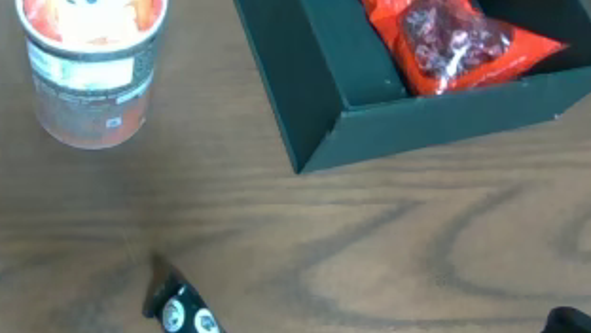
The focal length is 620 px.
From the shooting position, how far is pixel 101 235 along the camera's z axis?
33.1 centimetres

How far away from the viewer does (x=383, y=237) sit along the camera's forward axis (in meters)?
0.381

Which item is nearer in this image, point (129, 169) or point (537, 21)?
point (129, 169)

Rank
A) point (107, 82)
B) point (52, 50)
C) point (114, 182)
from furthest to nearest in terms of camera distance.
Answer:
point (114, 182) > point (107, 82) > point (52, 50)

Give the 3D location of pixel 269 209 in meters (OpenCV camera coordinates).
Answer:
(-0.016, 0.025, 0.366)

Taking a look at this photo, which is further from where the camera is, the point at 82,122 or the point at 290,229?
the point at 290,229

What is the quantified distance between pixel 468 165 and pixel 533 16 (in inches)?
4.42

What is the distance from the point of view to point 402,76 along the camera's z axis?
0.433 meters

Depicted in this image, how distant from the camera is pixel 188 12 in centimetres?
40.7

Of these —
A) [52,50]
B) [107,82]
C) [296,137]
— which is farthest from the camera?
[296,137]

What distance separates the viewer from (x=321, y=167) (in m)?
0.380

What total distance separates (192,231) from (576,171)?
275mm

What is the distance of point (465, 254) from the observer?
392 mm

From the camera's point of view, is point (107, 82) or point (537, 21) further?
point (537, 21)

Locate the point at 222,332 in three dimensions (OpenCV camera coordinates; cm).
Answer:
(-3.7, 8.2, 31.0)

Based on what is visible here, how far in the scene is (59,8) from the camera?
10.68 inches

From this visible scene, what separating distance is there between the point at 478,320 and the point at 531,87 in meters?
0.139

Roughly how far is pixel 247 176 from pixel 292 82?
0.206 ft

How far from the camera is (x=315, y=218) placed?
372mm

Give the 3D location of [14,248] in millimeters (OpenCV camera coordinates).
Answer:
(-147, 43, 314)

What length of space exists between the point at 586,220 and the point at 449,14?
0.166 m

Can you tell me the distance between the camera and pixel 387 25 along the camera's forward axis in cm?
43.2

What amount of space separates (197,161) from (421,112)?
5.18 inches
